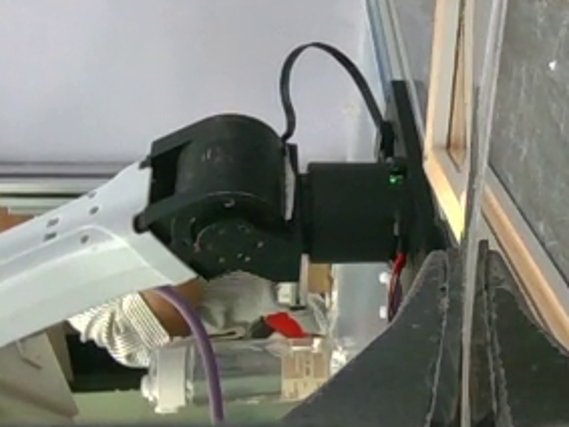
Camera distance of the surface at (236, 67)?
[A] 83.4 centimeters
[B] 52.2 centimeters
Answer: A
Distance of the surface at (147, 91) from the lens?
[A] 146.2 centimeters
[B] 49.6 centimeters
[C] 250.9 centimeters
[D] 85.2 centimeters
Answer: D
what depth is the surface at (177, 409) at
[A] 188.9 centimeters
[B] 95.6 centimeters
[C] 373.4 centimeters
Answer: B
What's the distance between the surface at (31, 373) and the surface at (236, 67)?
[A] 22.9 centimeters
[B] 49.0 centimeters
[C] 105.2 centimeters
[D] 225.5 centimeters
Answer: B
